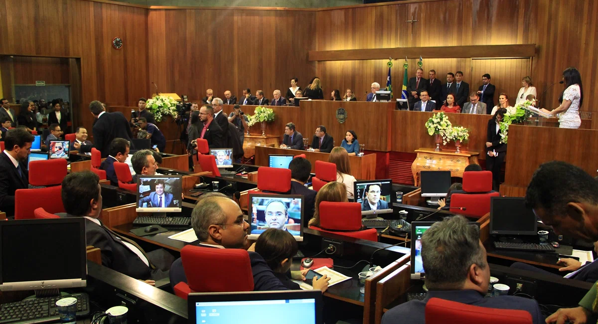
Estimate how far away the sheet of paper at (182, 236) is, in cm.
433.2
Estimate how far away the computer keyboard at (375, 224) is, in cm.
499.2
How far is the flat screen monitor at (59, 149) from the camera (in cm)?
803.1
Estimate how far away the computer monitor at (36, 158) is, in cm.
730.1
